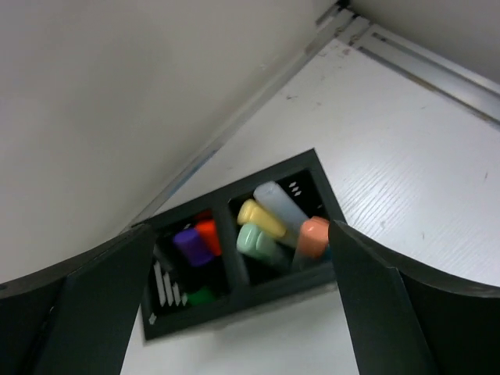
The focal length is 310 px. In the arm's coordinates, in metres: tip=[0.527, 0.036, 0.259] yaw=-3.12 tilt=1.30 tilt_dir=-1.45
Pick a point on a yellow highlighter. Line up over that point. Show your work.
Yellow highlighter: pixel (252, 212)
Spot straight below the gripper: (292, 265)
Offset right in the image ≈ -0.028 m
Offset up in the image ≈ 0.044 m
Image right, in the arm's axes = (cos(yaw), sin(yaw)) = (cos(-3.12), sin(-3.12)) = (-1.000, -0.022)
Image up, in the arm's axes = (-sin(yaw), cos(yaw)) = (0.022, -1.000)
Move = offset right × image right + offset up × image up = -0.028 × (-1.000, -0.022) + 0.044 × (0.022, -1.000) = (0.029, -0.043) m
Goal = tip + move = (0.527, 0.036) + (0.029, -0.043) = (0.556, -0.007) m
Length of the move = √(0.029² + (-0.043)²) = 0.052 m
Already lined up (within 0.02 m)? 0.052 ≥ 0.02, so no
